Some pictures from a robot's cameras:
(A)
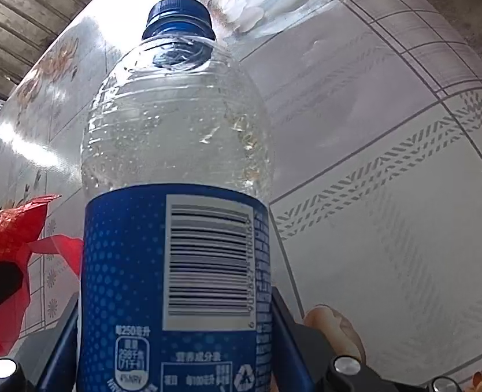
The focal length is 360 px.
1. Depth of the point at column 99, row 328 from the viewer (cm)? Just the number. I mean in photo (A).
8.1
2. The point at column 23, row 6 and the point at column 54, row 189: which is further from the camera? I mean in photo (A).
point at column 23, row 6
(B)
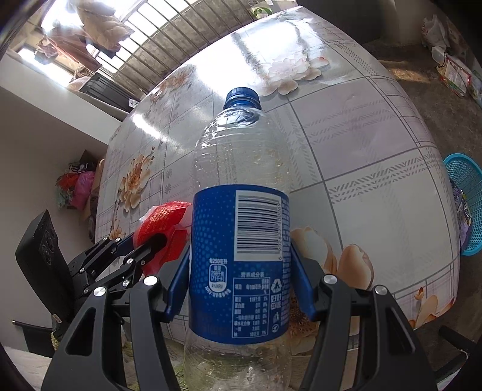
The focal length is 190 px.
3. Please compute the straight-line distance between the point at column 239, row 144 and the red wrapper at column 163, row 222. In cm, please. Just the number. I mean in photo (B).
11.4
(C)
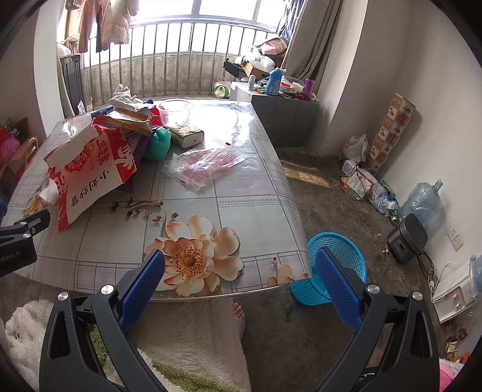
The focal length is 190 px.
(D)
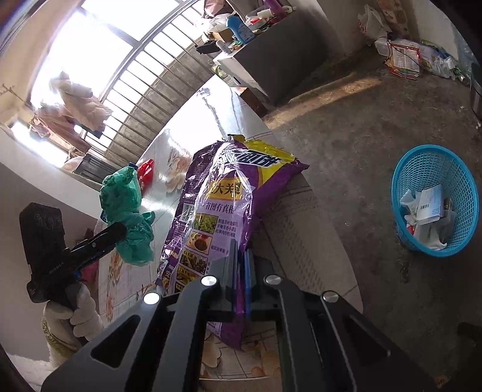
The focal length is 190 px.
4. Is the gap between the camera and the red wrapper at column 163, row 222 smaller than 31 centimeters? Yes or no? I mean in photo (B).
yes
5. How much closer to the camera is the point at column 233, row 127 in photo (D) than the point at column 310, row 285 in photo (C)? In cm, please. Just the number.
25.6
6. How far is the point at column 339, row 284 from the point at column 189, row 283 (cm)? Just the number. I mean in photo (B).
7.7
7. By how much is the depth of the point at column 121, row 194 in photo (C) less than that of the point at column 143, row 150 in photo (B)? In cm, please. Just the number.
7.5
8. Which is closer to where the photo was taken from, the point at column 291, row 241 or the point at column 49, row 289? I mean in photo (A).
point at column 291, row 241
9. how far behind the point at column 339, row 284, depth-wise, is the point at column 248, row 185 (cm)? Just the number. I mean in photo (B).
2.3
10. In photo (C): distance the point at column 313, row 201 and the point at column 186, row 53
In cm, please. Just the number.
215.7
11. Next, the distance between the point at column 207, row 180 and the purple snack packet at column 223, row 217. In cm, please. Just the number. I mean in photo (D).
4.6
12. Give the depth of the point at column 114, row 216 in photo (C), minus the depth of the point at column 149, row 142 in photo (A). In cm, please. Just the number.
11.9
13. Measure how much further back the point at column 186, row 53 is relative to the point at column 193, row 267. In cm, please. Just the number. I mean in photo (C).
146.1
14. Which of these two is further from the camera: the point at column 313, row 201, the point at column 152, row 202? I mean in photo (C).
point at column 313, row 201
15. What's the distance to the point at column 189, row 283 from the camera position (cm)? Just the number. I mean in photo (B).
9.1
